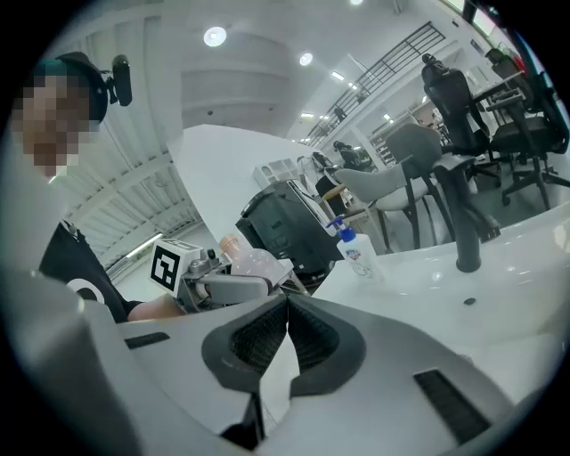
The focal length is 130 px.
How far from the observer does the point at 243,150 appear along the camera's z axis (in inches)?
105.20

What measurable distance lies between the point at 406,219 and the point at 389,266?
1378 mm

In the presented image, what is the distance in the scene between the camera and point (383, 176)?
1.902 feet

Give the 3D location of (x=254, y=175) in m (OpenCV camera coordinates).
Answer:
(-0.702, -1.101, 2.651)

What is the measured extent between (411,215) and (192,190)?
1.959 m

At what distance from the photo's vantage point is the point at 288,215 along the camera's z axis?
1.183 meters

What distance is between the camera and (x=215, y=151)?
2.301 m

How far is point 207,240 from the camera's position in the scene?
3.811 metres

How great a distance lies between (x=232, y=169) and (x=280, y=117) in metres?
4.659

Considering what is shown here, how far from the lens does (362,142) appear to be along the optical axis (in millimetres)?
4269

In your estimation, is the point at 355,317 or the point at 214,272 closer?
the point at 355,317

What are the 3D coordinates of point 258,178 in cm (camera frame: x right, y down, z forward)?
(-59.4, -100.3, 261.2)

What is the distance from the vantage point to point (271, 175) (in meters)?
2.585

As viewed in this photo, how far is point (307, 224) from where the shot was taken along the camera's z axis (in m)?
1.256

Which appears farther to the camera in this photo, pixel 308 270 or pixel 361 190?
pixel 308 270

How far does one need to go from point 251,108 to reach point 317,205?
17.497ft

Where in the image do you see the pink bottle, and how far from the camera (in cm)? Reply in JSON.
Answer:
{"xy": [254, 262], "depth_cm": 17.7}

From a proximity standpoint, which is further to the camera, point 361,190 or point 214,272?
point 361,190
